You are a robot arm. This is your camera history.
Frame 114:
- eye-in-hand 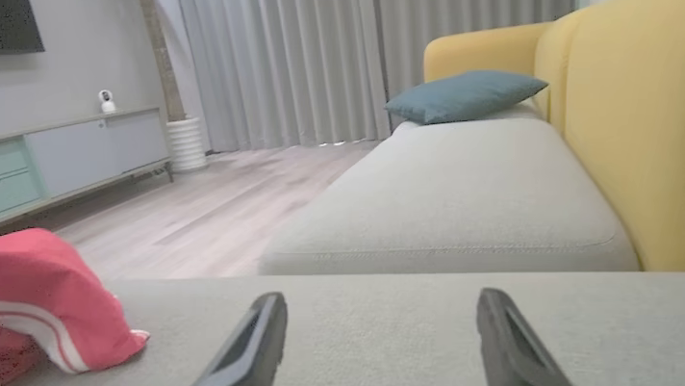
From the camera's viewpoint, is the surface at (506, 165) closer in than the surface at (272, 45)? Yes.
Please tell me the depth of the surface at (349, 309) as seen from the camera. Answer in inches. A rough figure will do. The depth is 16 inches.
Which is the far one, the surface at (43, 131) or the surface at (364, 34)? The surface at (364, 34) is the farther one.
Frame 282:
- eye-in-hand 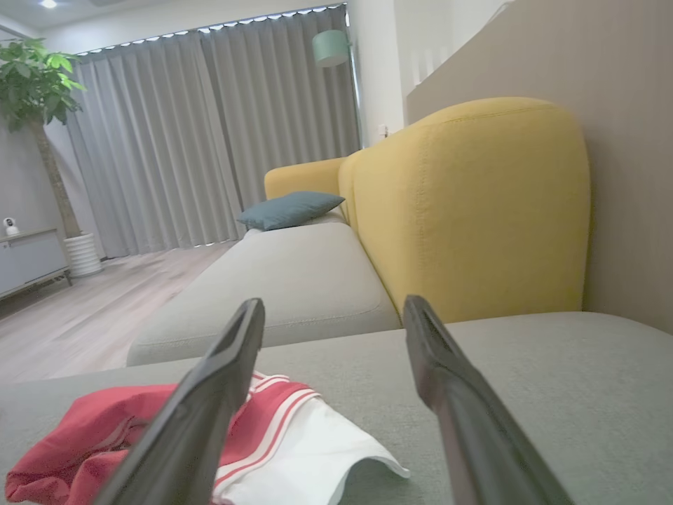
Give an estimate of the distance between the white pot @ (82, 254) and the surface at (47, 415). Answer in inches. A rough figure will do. I get 130 inches.
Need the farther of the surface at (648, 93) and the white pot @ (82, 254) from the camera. The white pot @ (82, 254) is the more distant one.
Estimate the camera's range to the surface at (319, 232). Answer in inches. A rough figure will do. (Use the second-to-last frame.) Around 29 inches.
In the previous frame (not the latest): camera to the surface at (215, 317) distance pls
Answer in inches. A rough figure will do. The surface at (215, 317) sits about 17 inches away.
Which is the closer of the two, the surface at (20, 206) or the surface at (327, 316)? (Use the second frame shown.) The surface at (327, 316), I think.
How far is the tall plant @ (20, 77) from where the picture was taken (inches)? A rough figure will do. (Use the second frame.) Its depth is about 104 inches.
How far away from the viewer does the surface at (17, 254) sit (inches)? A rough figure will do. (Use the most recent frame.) The camera is 91 inches from the surface at (17, 254).
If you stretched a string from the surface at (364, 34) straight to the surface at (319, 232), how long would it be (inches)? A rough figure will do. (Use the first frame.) About 130 inches.
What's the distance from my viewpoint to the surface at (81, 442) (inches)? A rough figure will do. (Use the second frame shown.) About 10 inches.
